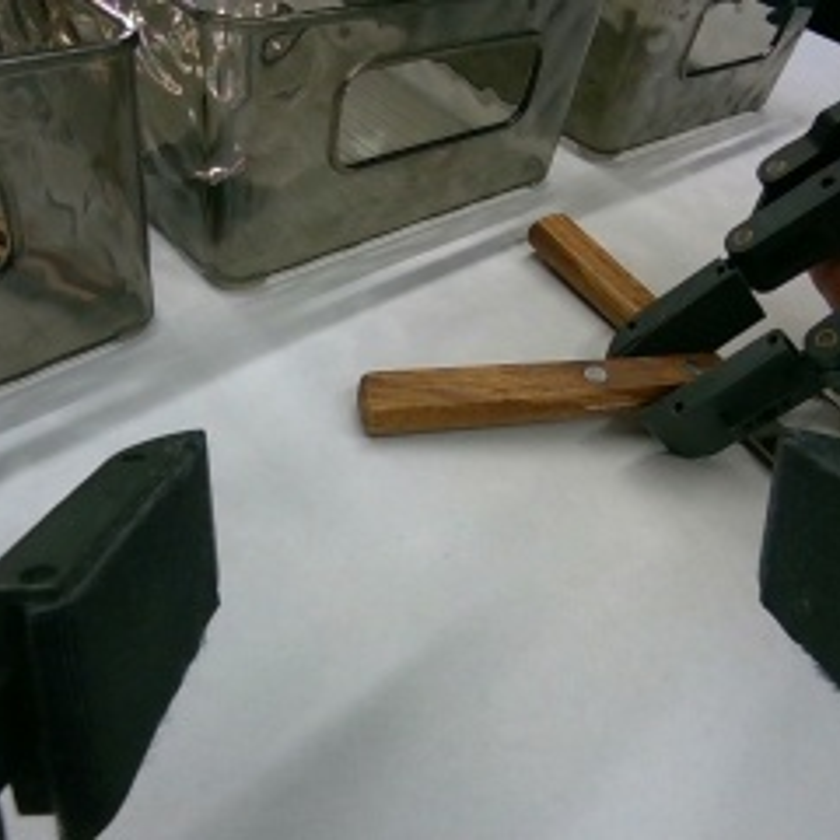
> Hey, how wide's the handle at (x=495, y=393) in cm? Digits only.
1.5
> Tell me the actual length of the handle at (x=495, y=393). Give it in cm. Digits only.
8.6
